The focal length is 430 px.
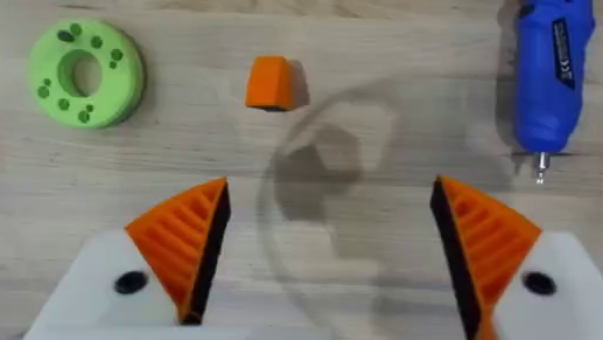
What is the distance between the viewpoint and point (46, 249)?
39.4 centimetres

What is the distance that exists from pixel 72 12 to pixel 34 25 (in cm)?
3.6

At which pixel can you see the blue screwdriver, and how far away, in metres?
(555,46), 0.296 metres

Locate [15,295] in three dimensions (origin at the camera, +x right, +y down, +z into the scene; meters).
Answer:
(-0.258, 0.113, 0.402)

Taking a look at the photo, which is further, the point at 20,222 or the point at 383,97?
the point at 20,222

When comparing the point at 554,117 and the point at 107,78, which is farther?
the point at 107,78

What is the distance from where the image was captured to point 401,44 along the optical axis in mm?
348

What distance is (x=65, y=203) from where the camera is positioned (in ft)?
1.273

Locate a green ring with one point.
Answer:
(86, 73)

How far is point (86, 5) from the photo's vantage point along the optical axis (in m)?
0.369

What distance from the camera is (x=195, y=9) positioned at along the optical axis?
14.22 inches

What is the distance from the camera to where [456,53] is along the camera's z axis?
344 millimetres

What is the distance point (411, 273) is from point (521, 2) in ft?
0.794

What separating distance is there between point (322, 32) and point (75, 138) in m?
0.232

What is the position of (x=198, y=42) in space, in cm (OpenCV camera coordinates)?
(-8.6, -10.7, 36.3)

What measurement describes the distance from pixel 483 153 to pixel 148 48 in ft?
0.968

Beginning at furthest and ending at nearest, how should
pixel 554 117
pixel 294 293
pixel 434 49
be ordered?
pixel 294 293 → pixel 434 49 → pixel 554 117

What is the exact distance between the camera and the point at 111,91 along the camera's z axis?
353mm

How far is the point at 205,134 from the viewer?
0.370 metres
